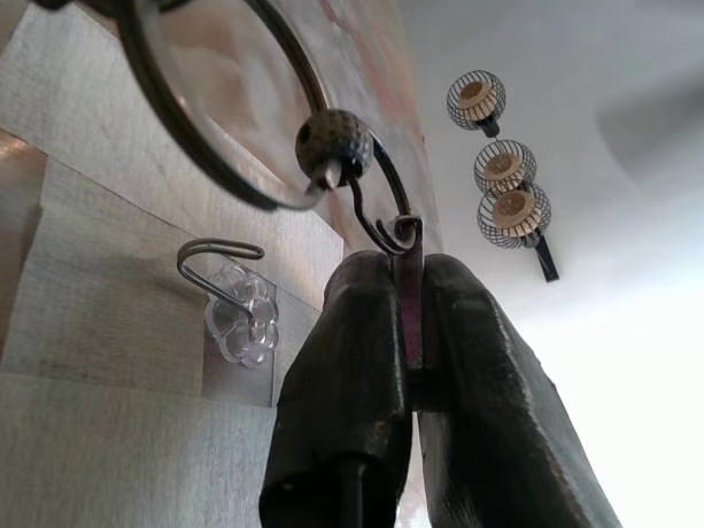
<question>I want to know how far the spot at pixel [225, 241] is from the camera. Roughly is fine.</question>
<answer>126 millimeters</answer>
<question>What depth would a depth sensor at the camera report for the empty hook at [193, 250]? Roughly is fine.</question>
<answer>114 millimeters</answer>
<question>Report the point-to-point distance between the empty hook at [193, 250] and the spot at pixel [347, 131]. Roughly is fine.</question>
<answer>56 millimeters</answer>
